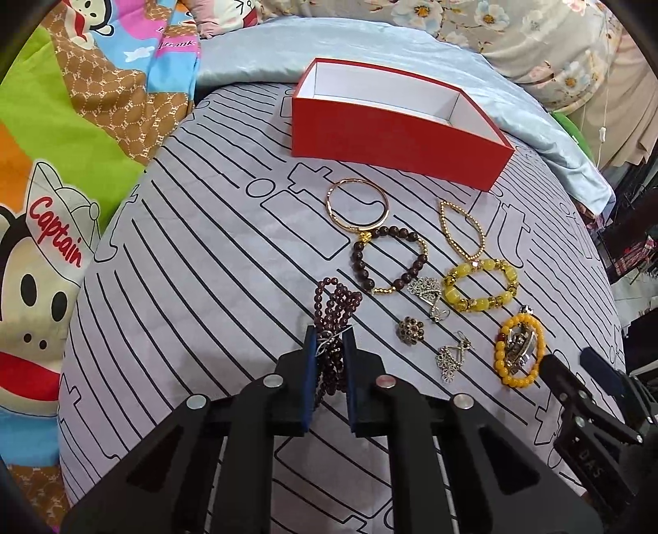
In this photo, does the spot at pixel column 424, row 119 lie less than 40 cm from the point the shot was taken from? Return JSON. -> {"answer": true}
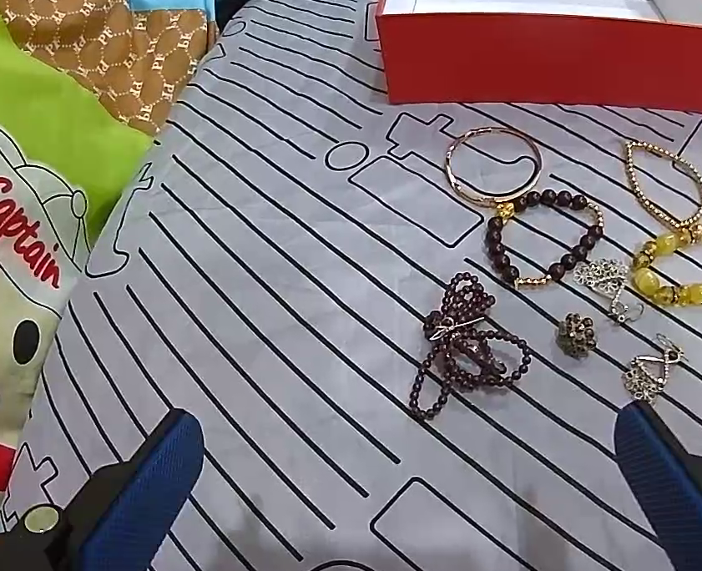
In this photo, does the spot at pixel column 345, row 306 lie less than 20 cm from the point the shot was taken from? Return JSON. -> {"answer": false}
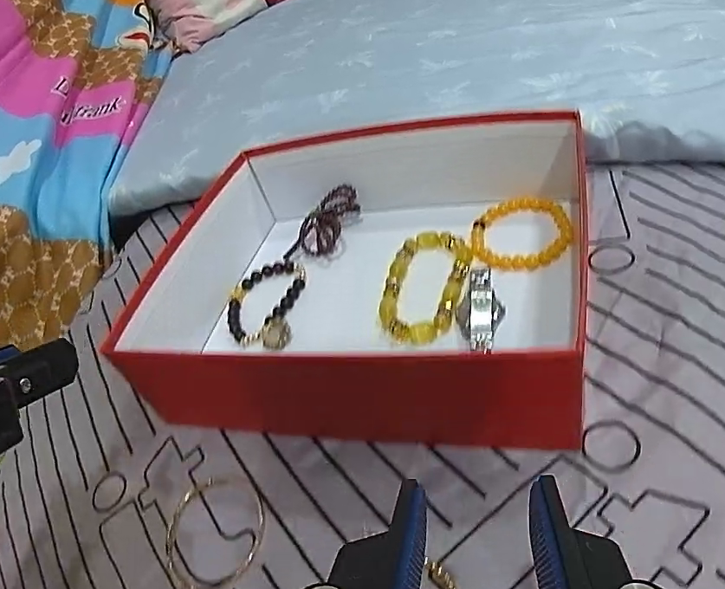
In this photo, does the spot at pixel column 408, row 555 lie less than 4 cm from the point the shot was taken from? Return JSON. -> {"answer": false}
